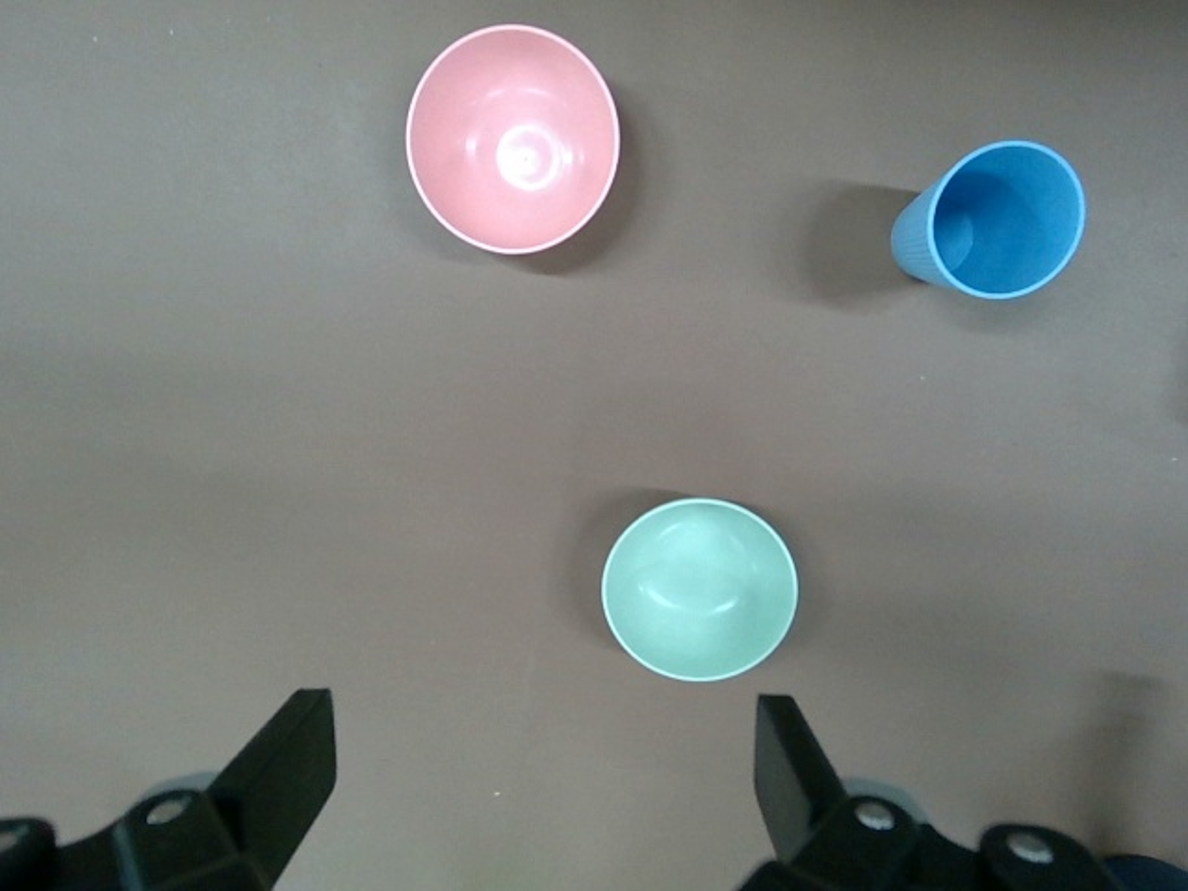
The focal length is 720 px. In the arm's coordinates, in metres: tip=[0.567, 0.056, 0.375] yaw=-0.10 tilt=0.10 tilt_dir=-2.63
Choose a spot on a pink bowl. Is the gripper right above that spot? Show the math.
Pink bowl: pixel (513, 125)
Where the gripper would land: (620, 440)
Offset right in the picture ≈ -0.069 m
Offset up in the picture ≈ 0.220 m
Picture right, in the arm's axes = (cos(yaw), sin(yaw)) = (cos(-0.10), sin(-0.10)) = (0.995, -0.100)
Picture up, in the arm's axes = (-sin(yaw), cos(yaw)) = (0.100, 0.995)
Move = offset right × picture right + offset up × picture up = -0.069 × (0.995, -0.100) + 0.220 × (0.100, 0.995) = (-0.047, 0.226) m
New position = tip + move = (0.567, 0.056) + (-0.047, 0.226) = (0.520, 0.282) m
Length of the move = √((-0.047)² + 0.226²) = 0.231 m
Lined up (within 0.02 m)? 0.231 ≥ 0.02, so no
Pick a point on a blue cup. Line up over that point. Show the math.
Blue cup: pixel (995, 227)
Where the gripper would land: (620, 440)
Offset right in the picture ≈ 0.246 m
Offset up in the picture ≈ 0.143 m
Picture right, in the arm's axes = (cos(yaw), sin(yaw)) = (cos(-0.10), sin(-0.10)) = (0.995, -0.100)
Picture up, in the arm's axes = (-sin(yaw), cos(yaw)) = (0.100, 0.995)
Move = offset right × picture right + offset up × picture up = 0.246 × (0.995, -0.100) + 0.143 × (0.100, 0.995) = (0.259, 0.118) m
New position = tip + move = (0.567, 0.056) + (0.259, 0.118) = (0.826, 0.174) m
Length of the move = √(0.259² + 0.118²) = 0.285 m
Lined up before the move (within 0.02 m)? 0.285 ≥ 0.02, so no
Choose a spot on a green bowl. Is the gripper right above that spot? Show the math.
Green bowl: pixel (698, 576)
Where the gripper would land: (620, 440)
Offset right in the picture ≈ 0.059 m
Offset up in the picture ≈ -0.105 m
Picture right, in the arm's axes = (cos(yaw), sin(yaw)) = (cos(-0.10), sin(-0.10)) = (0.995, -0.100)
Picture up, in the arm's axes = (-sin(yaw), cos(yaw)) = (0.100, 0.995)
Move = offset right × picture right + offset up × picture up = 0.059 × (0.995, -0.100) + (-0.105) × (0.100, 0.995) = (0.048, -0.110) m
New position = tip + move = (0.567, 0.056) + (0.048, -0.110) = (0.615, -0.054) m
Length of the move = √(0.048² + (-0.110)²) = 0.120 m
Lined up (within 0.02 m)? 0.120 ≥ 0.02, so no
